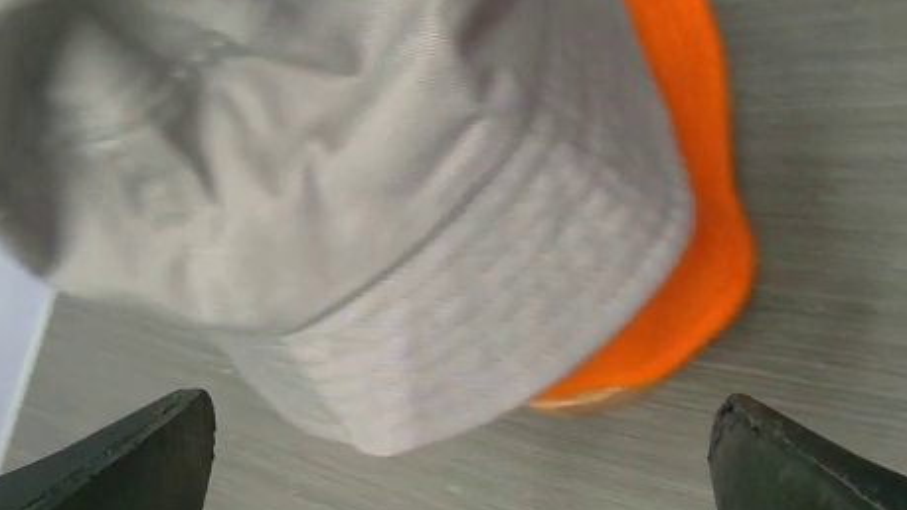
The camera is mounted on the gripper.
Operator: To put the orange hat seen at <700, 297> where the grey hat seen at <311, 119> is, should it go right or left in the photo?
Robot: Left.
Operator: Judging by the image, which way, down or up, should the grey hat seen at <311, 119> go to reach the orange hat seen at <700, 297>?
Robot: Down.
